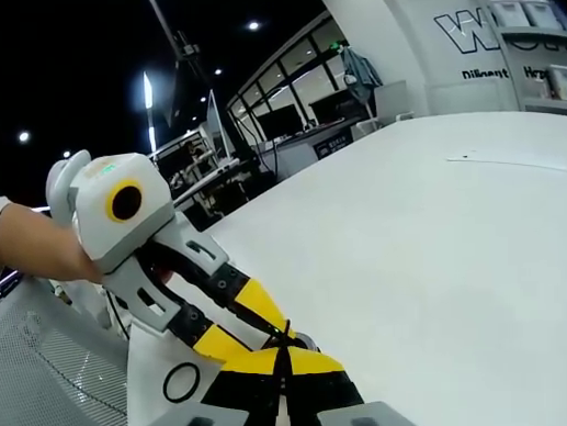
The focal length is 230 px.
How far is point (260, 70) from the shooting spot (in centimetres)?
414.5

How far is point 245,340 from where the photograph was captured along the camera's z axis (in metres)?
0.173

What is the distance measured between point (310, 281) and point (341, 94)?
10.820 feet

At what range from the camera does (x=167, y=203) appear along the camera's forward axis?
15.5 centimetres

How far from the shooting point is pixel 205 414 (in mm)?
42

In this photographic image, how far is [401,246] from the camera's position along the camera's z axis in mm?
198

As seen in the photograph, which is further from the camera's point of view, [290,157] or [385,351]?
[290,157]

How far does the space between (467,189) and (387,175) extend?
0.539 feet

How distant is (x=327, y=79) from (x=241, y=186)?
2.246 m

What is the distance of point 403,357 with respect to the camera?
10.4cm

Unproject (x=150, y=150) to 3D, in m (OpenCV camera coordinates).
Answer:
(-3.042, -1.523, 4.648)

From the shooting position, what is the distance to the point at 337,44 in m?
2.781

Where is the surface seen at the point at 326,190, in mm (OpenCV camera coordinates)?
(83, -44, 445)

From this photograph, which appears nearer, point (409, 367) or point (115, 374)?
point (409, 367)

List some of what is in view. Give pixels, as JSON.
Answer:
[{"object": "loose black rubber ring", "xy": [180, 382]}]

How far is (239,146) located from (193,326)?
0.704m

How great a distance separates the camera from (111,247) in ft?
0.387

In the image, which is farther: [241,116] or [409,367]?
[241,116]
